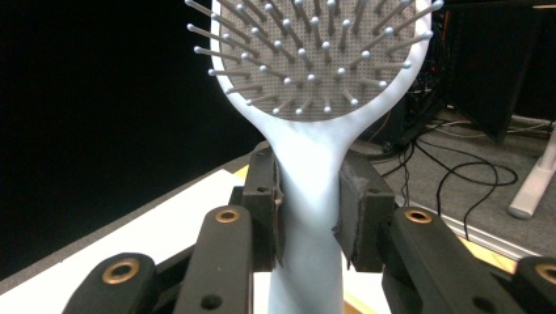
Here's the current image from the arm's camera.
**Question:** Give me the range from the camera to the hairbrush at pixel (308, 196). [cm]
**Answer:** approximately 8.9 cm

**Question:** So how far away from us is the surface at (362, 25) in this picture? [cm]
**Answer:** approximately 7.4 cm

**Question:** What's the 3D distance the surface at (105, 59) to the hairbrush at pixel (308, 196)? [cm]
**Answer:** approximately 71.7 cm

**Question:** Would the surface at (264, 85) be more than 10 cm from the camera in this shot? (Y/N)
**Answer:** N

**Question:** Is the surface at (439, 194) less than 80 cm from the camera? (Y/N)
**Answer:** N

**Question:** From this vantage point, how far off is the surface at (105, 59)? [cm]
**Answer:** approximately 63.8 cm

